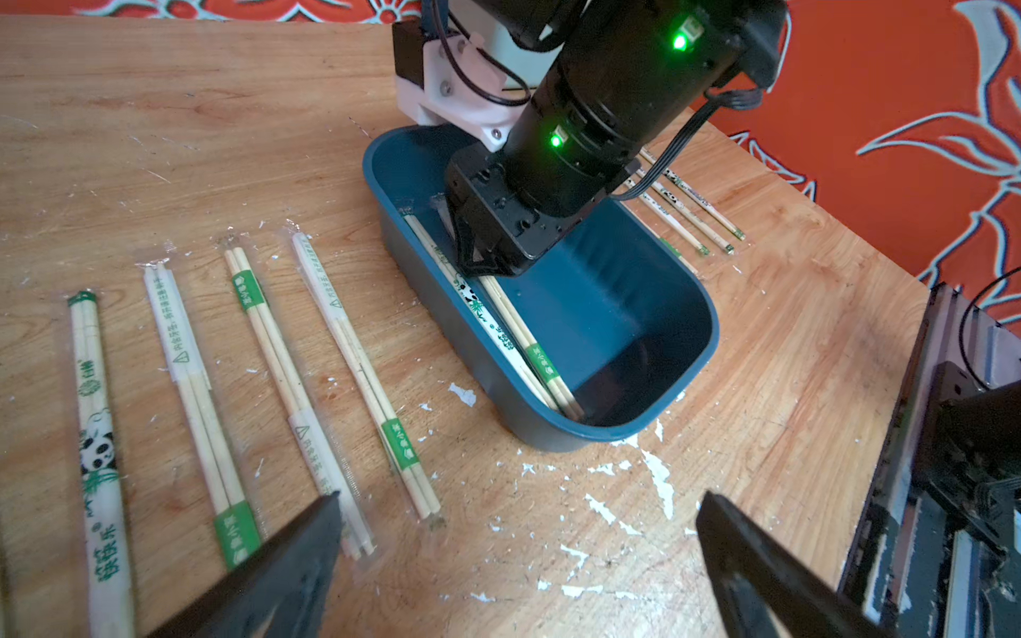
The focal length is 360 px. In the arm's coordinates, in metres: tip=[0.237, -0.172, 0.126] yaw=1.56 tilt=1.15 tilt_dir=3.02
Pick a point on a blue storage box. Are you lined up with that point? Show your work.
Blue storage box: pixel (618, 313)
Going straight down, the gripper lands at: (458, 559)
Gap right in the image ≈ 0.117 m
Gap up in the image ≈ 0.164 m
Image right, in the arm's axes = (cos(yaw), sin(yaw)) = (cos(1.56), sin(1.56)) = (0.011, 1.000)
Image up, in the arm's axes = (-sin(yaw), cos(yaw)) = (-1.000, 0.011)
Move = gap right * image right + gap up * image up = 0.117 * (0.011, 1.000) + 0.164 * (-1.000, 0.011) = (-0.163, 0.119) m
Goal = tip + move = (0.237, -0.172) + (-0.163, 0.119) = (0.074, -0.053) m
Distance to move = sqrt((-0.163)^2 + 0.119^2) = 0.202 m
Lined up (within 0.02 m)? 0.202 >= 0.02, so no
